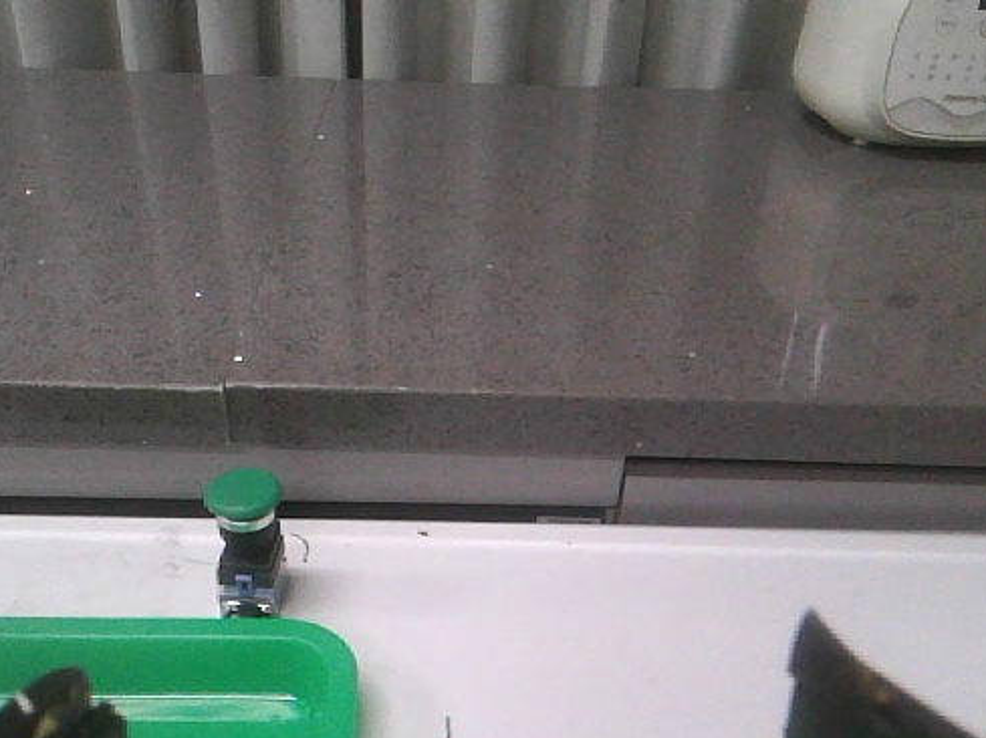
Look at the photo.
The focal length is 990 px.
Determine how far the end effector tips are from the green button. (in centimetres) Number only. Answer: 38.4
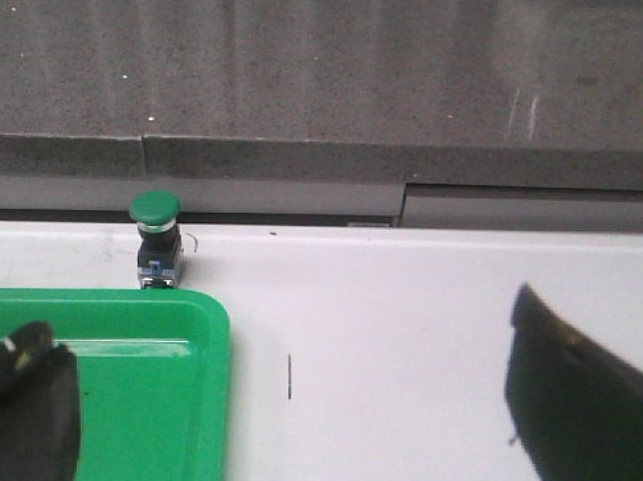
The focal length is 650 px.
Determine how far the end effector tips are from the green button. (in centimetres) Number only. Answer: 38.3
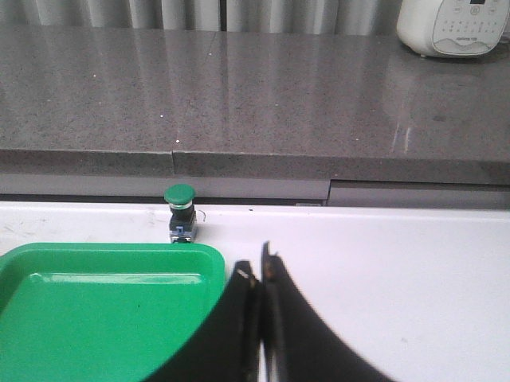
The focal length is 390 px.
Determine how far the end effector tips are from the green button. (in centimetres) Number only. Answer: 38.2
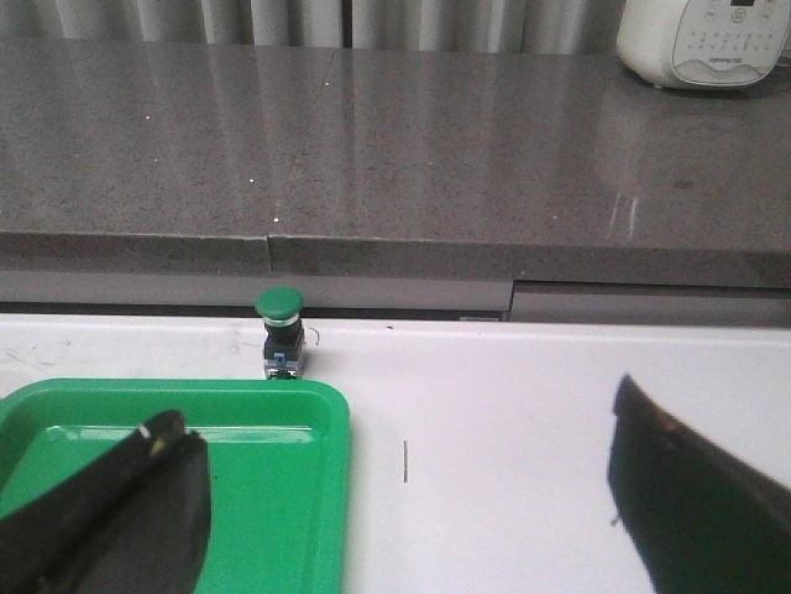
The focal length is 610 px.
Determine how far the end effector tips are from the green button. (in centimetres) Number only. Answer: 38.3
